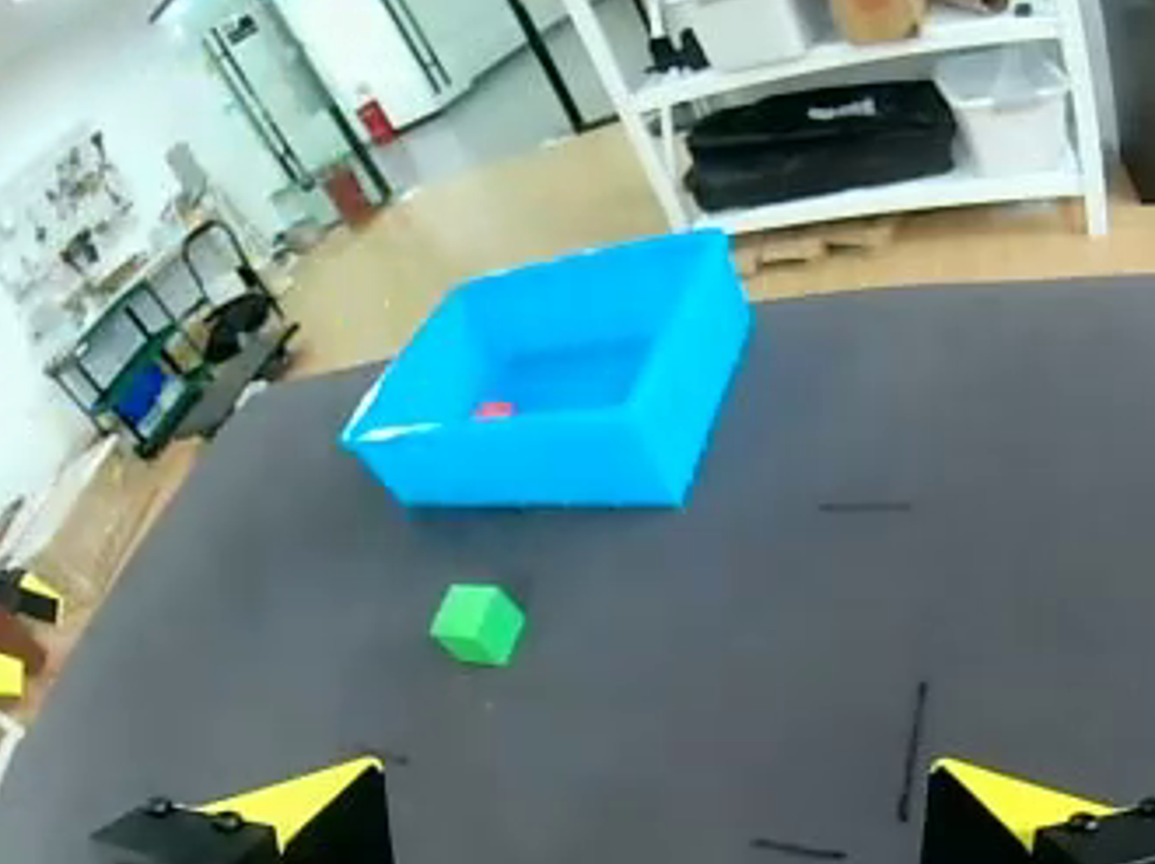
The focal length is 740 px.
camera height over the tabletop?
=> 26.5 centimetres
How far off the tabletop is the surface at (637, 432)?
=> 5.8 centimetres
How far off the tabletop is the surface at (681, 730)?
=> 0.0 centimetres
